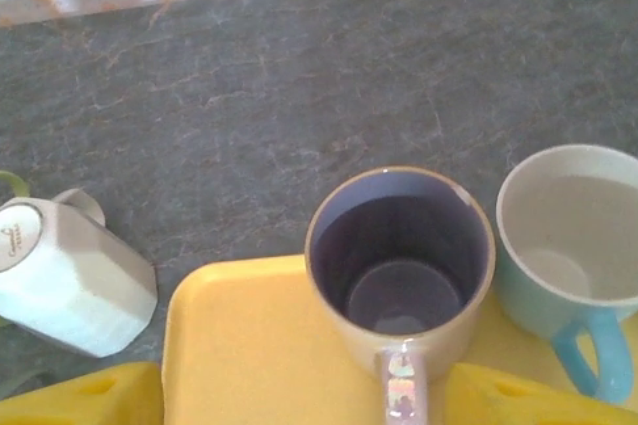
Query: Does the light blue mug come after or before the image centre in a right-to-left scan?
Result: Before
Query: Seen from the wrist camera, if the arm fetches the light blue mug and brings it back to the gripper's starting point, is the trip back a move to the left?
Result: Yes
